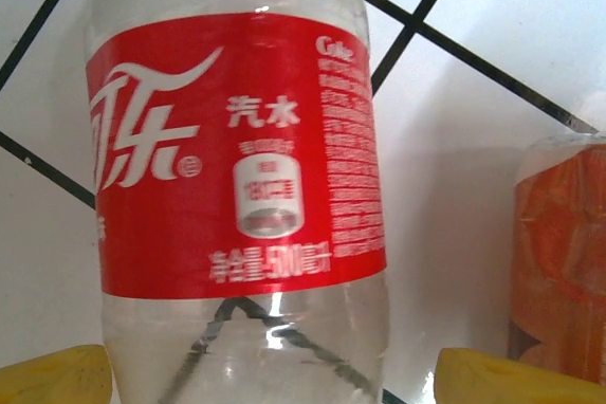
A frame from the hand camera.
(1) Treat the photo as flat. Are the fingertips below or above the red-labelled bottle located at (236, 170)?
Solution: In the photo, the fingertips are below the red-labelled bottle located at (236, 170).
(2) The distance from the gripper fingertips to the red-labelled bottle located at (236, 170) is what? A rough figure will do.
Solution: 5 cm, roughly.
